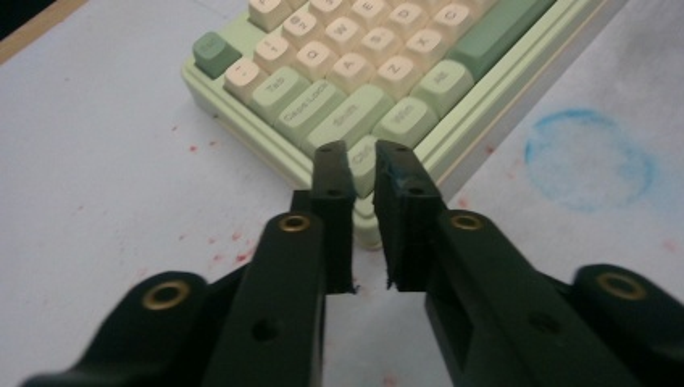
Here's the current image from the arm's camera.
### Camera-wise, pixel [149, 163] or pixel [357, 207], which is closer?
It's pixel [357, 207].

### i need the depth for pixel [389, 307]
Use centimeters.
That's 13.4 cm.

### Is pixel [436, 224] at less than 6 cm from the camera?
No

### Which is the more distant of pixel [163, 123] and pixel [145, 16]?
Probably pixel [145, 16].

